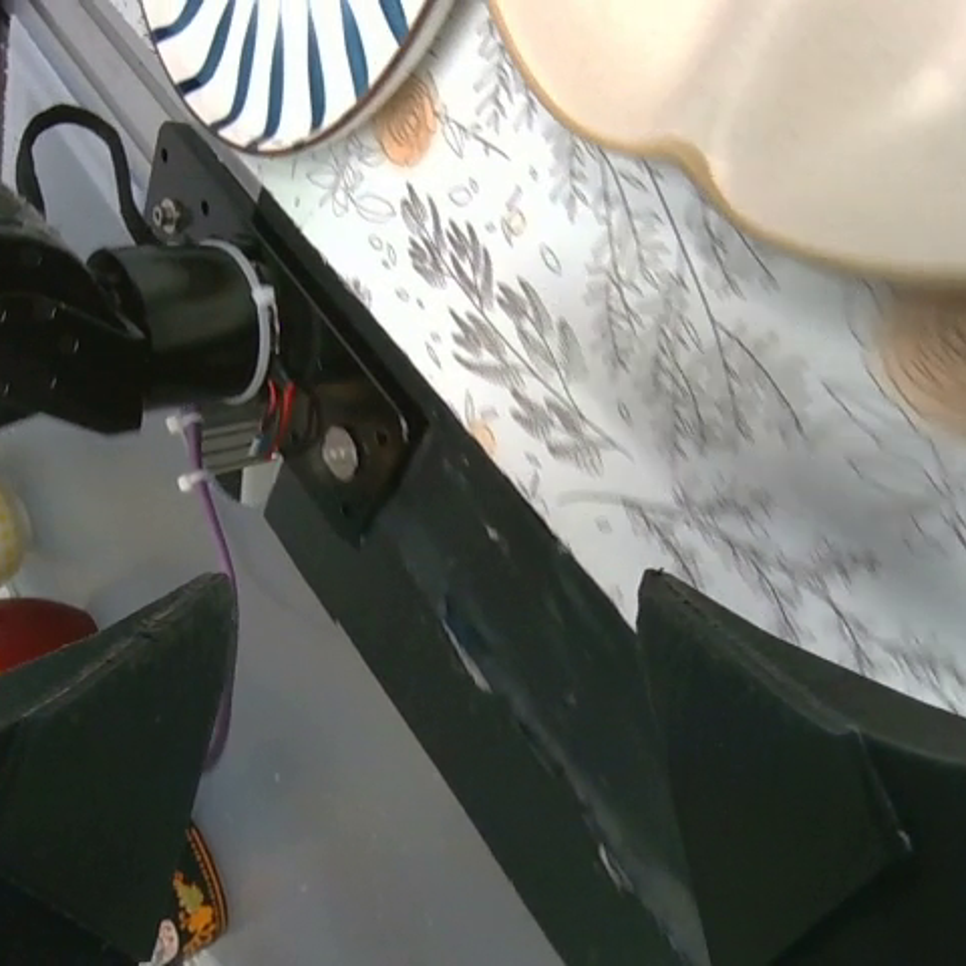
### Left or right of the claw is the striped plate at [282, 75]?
left

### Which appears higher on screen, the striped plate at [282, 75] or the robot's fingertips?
the striped plate at [282, 75]

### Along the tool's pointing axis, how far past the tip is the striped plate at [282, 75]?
204 millimetres

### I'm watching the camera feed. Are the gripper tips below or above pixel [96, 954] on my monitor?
above

